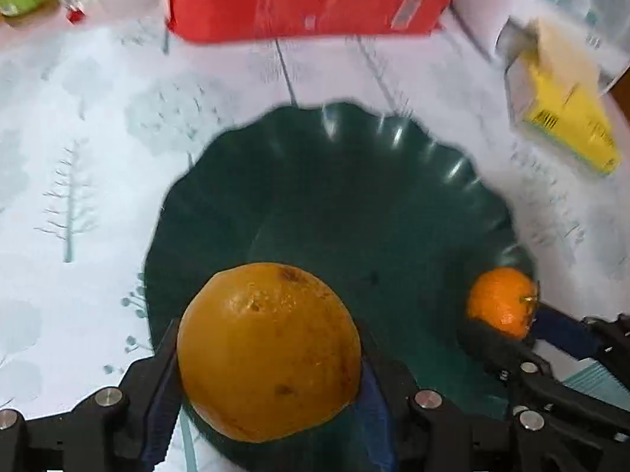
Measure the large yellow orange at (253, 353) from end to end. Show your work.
Physical size: about 4.8 cm
Edges: (180, 373), (354, 326)
Size in the image = sqrt((354 - 180)^2 + (373 - 326)^2) = 180 px
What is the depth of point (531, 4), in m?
0.231
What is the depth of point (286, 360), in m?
0.083
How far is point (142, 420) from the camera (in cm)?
6.8
